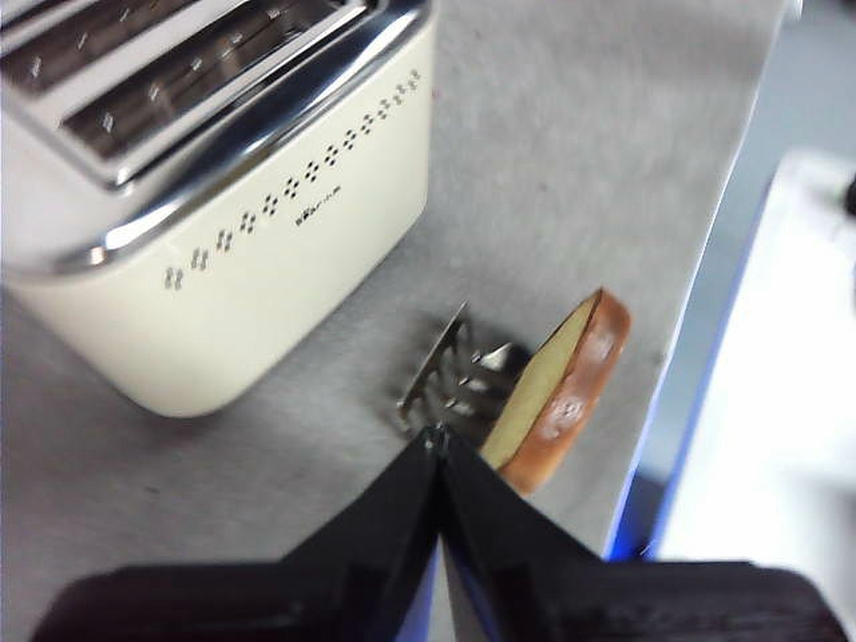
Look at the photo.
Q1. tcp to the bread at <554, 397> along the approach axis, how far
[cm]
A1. Approx. 10.8 cm.

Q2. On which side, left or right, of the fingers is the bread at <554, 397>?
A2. Right, I think.

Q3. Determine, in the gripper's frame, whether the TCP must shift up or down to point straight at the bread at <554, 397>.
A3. Shift down.

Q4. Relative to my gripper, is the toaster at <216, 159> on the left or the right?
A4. Left, I think.

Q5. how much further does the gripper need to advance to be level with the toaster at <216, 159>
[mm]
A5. Around 138 mm to go.

